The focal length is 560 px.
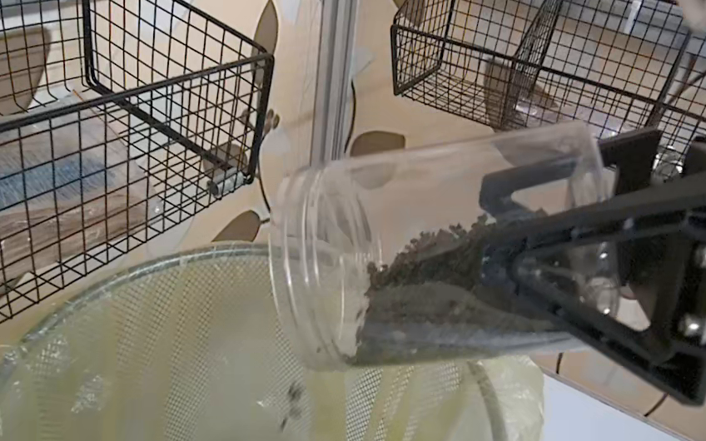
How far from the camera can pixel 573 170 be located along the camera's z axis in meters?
0.21

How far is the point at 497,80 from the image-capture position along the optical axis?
23.71 inches

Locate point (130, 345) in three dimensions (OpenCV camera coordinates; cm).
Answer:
(-13.9, 7.6, 35.2)

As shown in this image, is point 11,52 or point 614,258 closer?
point 614,258

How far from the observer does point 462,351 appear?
0.707 feet

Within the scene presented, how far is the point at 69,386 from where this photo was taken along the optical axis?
31.5cm

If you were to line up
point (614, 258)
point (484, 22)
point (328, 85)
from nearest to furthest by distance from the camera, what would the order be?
point (614, 258)
point (484, 22)
point (328, 85)

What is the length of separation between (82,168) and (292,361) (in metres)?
0.20

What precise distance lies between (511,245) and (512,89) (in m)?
0.41

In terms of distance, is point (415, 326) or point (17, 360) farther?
point (17, 360)

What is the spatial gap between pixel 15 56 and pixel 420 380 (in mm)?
335

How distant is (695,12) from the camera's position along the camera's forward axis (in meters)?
0.20

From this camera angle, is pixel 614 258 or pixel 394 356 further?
pixel 394 356

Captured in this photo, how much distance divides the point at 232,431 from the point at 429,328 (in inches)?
11.50

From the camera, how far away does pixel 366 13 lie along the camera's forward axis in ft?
2.34

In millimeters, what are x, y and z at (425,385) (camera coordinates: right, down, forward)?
(48, 102, 353)

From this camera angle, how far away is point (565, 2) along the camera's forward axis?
0.57m

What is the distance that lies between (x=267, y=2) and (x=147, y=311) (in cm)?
36.9

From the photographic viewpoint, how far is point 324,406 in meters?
0.43

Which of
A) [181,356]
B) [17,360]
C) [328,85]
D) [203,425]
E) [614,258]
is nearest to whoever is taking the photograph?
[614,258]

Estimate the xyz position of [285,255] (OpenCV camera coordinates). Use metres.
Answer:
(-0.026, 0.014, 0.222)

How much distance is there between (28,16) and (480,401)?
36.7 cm

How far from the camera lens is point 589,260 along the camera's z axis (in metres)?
0.19
